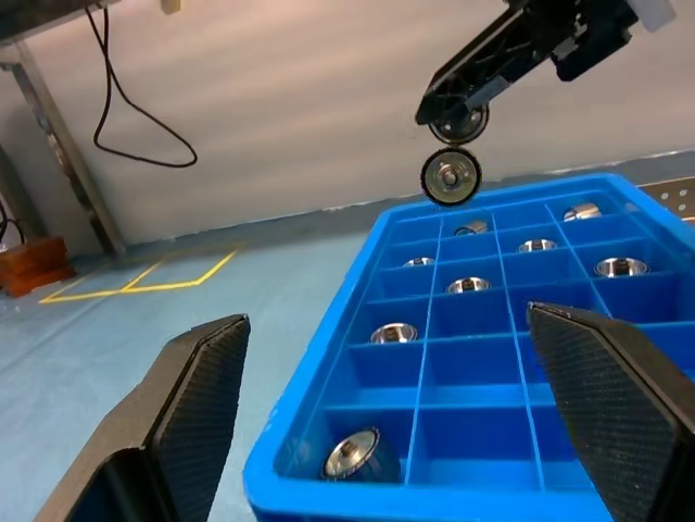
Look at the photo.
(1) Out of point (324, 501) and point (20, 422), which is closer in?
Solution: point (324, 501)
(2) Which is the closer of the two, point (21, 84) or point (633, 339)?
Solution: point (633, 339)
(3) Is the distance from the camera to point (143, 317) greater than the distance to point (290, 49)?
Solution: No.
